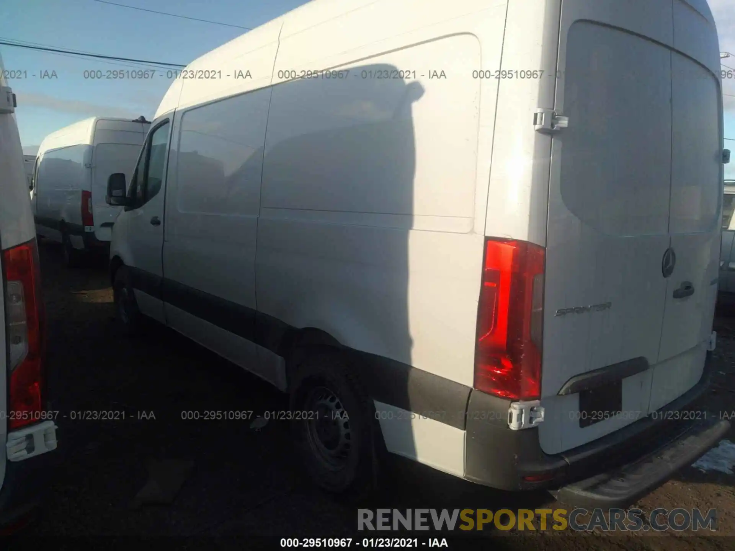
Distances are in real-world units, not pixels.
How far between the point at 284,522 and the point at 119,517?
0.87 meters

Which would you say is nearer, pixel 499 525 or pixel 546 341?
pixel 546 341

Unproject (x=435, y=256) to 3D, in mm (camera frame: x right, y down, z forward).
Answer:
(291, -83, 2439)

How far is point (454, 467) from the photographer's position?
2.43 meters

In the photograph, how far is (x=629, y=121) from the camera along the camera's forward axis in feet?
8.37

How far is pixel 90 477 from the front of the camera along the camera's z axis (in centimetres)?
334

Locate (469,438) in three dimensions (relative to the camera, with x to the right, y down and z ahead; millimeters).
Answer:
(422, 677, 2355)

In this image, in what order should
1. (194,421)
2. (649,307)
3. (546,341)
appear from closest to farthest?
(546,341) < (649,307) < (194,421)

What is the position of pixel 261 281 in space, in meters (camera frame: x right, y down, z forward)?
(-0.67, 0.04, 3.58)

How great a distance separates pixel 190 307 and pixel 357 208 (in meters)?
2.24

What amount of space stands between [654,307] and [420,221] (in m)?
1.27

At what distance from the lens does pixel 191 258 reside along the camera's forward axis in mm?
4449

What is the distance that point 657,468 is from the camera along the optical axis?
264cm

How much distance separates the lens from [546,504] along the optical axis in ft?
10.4

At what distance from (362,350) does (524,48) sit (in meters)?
1.53

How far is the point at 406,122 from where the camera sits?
261 centimetres

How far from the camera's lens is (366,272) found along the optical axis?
9.14 feet

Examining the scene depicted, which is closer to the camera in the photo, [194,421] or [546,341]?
[546,341]

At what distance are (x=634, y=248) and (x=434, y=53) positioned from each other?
1.27 meters

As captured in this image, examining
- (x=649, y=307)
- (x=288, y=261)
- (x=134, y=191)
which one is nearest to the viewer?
(x=649, y=307)

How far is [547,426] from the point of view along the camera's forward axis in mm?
2373

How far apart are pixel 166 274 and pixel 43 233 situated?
982 centimetres

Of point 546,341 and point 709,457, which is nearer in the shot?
point 546,341
